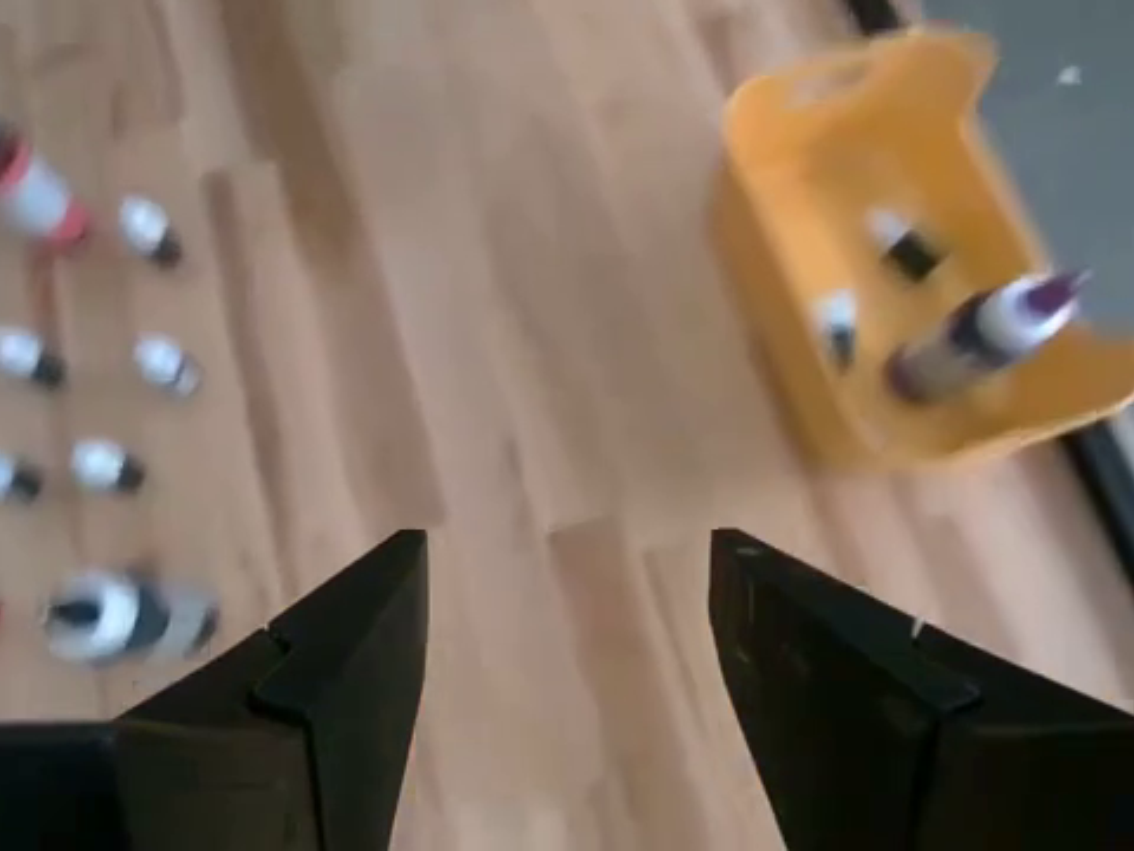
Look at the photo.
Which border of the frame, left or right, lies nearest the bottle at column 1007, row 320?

right

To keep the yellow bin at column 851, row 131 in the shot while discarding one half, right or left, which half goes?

left

